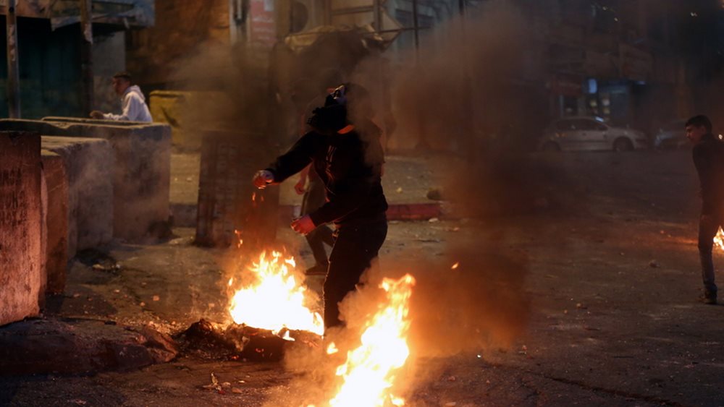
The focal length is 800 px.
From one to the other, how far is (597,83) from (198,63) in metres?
27.2

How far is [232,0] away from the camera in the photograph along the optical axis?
67.4ft

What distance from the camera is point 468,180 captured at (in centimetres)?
1612

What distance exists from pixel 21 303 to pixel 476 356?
9.79ft

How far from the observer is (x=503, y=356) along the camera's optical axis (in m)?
5.52

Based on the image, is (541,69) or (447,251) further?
(541,69)

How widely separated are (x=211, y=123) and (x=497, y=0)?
11250mm

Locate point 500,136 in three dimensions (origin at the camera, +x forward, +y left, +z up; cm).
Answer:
(2986, -518, 249)

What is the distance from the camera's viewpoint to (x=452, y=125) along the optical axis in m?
25.0

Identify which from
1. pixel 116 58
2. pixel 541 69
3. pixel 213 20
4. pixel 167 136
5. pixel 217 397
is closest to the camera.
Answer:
pixel 217 397

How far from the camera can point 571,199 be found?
16359 millimetres

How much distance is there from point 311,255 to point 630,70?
35872mm

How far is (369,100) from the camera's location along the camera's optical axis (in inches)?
195

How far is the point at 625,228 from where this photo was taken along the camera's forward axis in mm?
13086

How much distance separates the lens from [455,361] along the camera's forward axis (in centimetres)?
533

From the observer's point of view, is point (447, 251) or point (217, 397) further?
point (447, 251)

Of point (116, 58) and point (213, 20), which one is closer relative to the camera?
point (116, 58)

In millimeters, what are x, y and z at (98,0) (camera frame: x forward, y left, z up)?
(15578, 5130, 3966)

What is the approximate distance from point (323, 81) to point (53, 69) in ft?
21.7

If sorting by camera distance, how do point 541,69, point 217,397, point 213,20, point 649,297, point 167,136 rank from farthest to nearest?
1. point 541,69
2. point 213,20
3. point 167,136
4. point 649,297
5. point 217,397

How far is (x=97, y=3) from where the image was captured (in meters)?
15.6

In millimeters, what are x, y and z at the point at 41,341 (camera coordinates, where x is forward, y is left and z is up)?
(4520, 1812, -782)

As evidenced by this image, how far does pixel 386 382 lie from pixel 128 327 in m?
1.74
